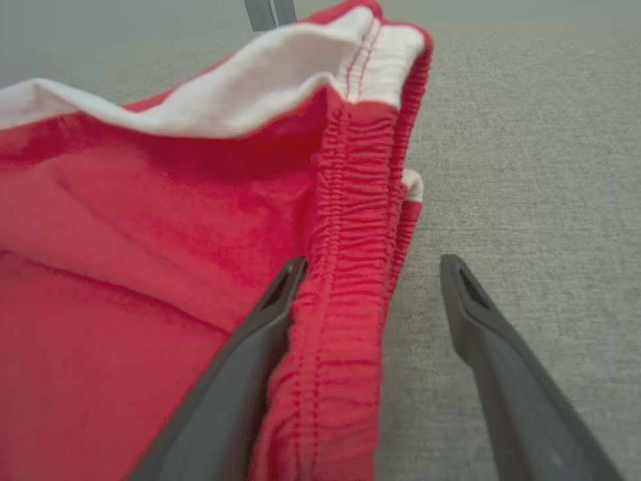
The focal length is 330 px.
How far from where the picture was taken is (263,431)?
0.236ft

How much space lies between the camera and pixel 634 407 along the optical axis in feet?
0.264

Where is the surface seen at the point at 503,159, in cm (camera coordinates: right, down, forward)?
(8.1, -3.6, 13.8)

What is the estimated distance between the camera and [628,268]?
0.101m

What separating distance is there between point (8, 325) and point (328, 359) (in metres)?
0.127

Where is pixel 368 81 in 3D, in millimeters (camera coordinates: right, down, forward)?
(14, -45, 91)

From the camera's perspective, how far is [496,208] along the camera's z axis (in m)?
0.123

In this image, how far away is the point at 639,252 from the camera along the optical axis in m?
0.103

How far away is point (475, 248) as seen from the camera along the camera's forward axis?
11.5cm

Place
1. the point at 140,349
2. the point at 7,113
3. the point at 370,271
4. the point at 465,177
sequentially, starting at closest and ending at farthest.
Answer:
the point at 370,271
the point at 140,349
the point at 465,177
the point at 7,113

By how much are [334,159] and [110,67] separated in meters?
0.243

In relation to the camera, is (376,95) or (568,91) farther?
(568,91)

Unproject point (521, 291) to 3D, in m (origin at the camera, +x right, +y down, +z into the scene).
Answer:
(0.067, 0.017, 0.103)

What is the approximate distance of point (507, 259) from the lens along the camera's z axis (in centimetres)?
11.0

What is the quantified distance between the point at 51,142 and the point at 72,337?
0.324 ft

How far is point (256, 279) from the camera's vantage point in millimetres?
119

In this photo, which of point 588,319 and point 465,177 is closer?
point 588,319

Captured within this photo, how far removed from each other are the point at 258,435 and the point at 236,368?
0.049 feet

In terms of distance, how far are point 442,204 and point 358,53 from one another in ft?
0.213

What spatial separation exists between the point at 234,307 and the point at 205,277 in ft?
0.058

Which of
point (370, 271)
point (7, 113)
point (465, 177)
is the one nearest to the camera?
point (370, 271)

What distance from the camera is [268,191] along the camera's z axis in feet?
0.450
